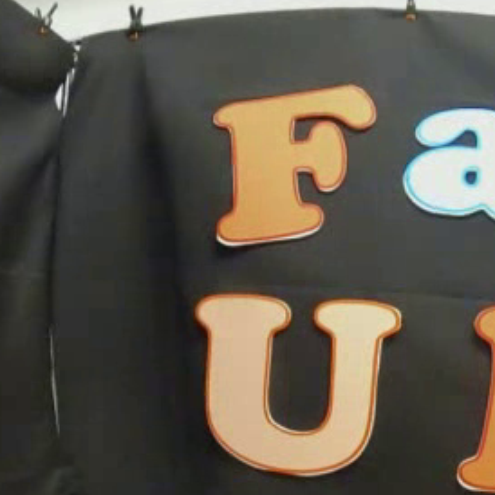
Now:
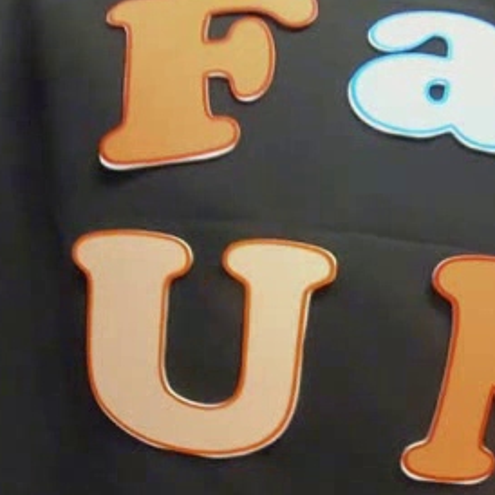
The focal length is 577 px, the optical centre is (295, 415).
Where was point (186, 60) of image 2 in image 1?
[279, 158]
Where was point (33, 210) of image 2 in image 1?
[159, 272]
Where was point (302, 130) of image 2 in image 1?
[370, 213]
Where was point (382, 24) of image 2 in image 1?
[425, 122]
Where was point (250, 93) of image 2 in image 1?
[329, 184]
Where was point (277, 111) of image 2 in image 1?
[350, 198]
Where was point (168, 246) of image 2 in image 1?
[272, 306]
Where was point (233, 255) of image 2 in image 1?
[322, 312]
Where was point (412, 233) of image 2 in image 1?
[457, 291]
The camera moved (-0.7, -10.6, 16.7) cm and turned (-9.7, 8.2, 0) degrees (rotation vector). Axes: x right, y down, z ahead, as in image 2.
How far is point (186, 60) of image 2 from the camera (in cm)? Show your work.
In image 1: (279, 158)
Lens distortion: too large to triangulate
Depth ≈ 55.6 cm
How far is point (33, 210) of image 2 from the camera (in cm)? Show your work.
In image 1: (159, 272)
Lens distortion: too large to triangulate
Depth ≈ 63.8 cm
